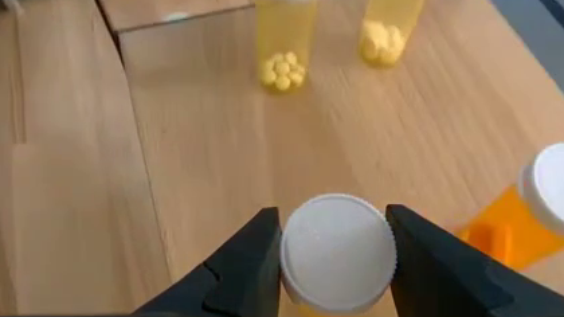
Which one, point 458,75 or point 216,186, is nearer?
point 216,186

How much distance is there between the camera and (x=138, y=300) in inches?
11.45

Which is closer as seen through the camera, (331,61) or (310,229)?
(310,229)

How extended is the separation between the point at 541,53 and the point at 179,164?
173.5cm

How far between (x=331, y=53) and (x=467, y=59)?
0.225 feet

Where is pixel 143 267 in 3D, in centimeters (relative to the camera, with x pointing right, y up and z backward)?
(-9.5, -7.5, -30.2)

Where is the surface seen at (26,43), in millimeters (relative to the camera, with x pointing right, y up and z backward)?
(-229, 103, -391)

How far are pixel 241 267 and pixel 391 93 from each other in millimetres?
147

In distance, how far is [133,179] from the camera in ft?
1.093

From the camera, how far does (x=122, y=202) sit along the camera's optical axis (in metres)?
0.324

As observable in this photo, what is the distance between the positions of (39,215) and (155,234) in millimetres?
85

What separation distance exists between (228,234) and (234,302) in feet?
0.342

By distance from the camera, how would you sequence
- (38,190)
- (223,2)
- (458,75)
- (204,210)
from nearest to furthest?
1. (204,210)
2. (458,75)
3. (38,190)
4. (223,2)

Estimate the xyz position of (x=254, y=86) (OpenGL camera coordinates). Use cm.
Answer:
(-1.2, 3.3, -19.7)

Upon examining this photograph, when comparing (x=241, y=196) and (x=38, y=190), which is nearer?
(x=241, y=196)

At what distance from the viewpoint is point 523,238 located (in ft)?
0.418

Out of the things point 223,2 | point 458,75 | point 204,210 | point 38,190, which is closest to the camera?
point 204,210

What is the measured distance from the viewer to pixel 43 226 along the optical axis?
0.313m

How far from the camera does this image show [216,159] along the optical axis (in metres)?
0.179

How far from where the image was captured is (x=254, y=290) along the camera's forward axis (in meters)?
0.067

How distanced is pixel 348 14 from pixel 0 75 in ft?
1.030

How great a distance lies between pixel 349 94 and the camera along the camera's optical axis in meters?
0.197

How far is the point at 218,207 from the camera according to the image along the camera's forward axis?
0.169 meters
